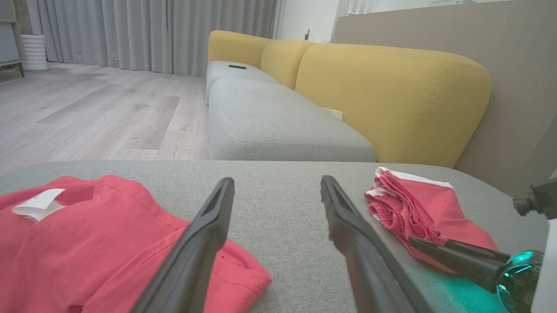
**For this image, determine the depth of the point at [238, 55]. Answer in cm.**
266.2 cm

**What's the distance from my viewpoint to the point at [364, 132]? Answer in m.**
0.937 m

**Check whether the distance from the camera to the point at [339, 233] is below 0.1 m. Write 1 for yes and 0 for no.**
1

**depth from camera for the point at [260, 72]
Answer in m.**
2.056 m

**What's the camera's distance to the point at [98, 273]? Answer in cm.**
15.8 cm

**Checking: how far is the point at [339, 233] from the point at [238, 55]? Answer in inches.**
114.0 in

